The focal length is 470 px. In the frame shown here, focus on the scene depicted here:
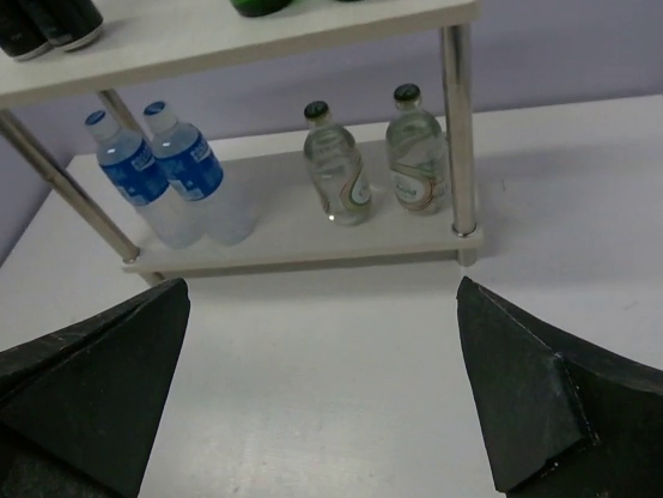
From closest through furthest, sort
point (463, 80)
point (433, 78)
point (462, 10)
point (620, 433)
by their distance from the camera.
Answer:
point (620, 433) → point (462, 10) → point (463, 80) → point (433, 78)

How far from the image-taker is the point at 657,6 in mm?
611

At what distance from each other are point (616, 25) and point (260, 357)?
666 mm

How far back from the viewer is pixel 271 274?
67.2 cm

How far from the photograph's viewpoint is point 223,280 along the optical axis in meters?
0.69

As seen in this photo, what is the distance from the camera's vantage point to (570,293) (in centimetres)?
54.6

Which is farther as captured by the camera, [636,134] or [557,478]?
[636,134]

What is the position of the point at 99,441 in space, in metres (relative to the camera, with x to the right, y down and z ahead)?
(-0.048, 0.040, 0.098)

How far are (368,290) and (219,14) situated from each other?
363mm

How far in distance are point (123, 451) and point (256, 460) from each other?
0.46 meters

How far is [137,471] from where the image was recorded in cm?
11.3

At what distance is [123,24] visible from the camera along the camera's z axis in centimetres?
46.4

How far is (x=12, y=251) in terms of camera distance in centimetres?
85.5

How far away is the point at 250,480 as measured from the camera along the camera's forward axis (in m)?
0.51

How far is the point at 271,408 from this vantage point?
0.55m

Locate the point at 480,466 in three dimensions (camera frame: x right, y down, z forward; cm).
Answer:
(14.7, 21.4, 46.6)

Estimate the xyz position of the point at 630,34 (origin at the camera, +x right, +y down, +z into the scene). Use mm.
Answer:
(423, -304, 646)

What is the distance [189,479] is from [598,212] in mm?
592

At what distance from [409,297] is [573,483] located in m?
0.52

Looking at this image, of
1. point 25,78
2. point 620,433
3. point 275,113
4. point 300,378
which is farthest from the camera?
point 275,113

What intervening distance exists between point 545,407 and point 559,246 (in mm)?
559

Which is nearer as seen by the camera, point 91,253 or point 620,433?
point 620,433
